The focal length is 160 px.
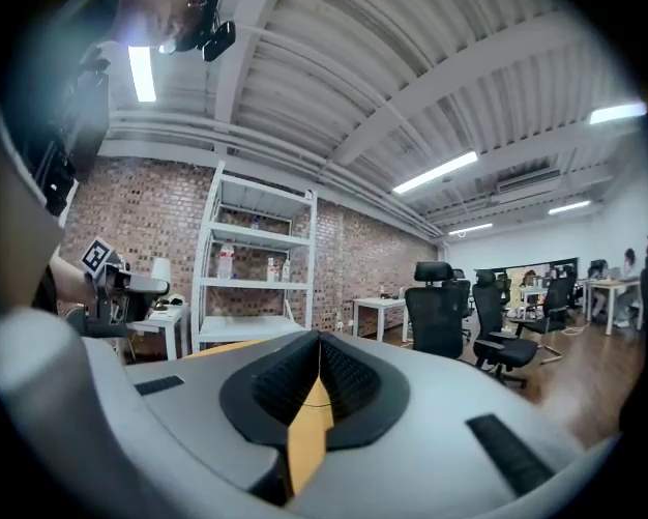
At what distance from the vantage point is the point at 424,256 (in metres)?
3.860

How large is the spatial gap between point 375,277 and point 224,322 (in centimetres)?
237.0

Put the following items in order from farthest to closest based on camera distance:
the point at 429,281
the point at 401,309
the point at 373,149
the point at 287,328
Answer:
the point at 401,309 → the point at 373,149 → the point at 287,328 → the point at 429,281

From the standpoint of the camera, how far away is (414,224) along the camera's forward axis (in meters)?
3.390

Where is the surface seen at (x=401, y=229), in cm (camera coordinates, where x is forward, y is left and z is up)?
(333.3, -176.3, 68.4)

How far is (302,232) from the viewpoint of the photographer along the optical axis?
207.8cm

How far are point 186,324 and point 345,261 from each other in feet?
7.001

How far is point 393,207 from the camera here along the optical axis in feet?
8.935

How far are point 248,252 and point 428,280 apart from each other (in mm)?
1796

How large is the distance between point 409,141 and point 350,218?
4.783 feet

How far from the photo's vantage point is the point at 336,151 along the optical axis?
74.44 inches

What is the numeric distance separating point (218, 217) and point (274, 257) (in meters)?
0.800

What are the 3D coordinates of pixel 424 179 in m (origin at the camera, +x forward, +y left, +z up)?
(1.625, -1.259, 0.991)

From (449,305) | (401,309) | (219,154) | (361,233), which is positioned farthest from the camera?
(401,309)

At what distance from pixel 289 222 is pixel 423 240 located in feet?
12.479

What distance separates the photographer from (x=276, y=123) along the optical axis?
153.2 centimetres

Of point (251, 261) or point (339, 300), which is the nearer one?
point (251, 261)

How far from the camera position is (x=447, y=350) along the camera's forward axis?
2.702 ft

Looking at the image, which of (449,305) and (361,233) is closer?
(449,305)

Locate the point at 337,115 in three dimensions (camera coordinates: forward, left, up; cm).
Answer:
(143.6, -16.2, 168.1)

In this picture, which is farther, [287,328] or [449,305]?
[287,328]

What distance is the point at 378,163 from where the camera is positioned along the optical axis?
85.53 inches

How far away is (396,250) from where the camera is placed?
3157mm
